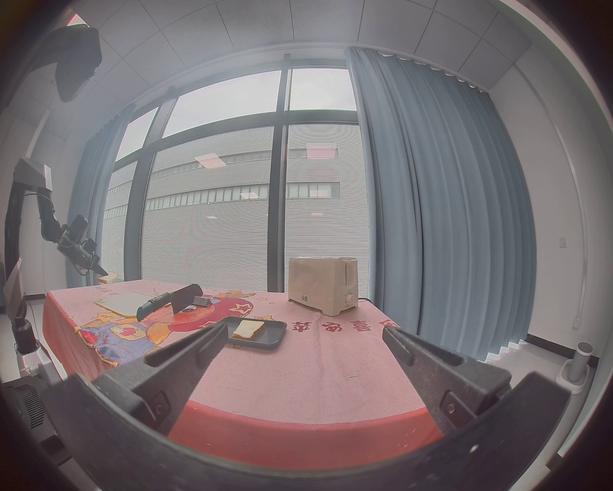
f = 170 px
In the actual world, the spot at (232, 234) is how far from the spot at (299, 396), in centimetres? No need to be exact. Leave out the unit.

112

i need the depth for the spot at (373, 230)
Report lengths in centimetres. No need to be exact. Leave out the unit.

85

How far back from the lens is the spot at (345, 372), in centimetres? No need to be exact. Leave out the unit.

20

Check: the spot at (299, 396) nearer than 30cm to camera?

yes

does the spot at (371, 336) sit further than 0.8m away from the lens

no

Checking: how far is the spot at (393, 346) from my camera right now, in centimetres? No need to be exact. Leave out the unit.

9

